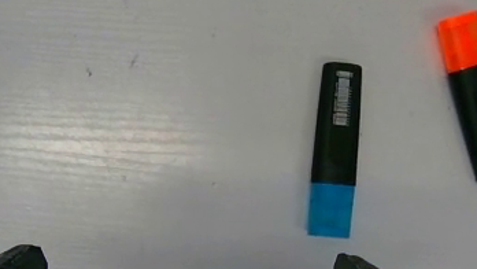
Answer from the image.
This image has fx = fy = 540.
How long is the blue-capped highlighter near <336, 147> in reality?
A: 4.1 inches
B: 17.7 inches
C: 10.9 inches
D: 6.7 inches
A
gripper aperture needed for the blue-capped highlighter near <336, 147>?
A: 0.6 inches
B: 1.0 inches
B
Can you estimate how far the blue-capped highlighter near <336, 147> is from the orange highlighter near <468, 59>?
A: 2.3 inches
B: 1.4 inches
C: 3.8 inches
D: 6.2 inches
C
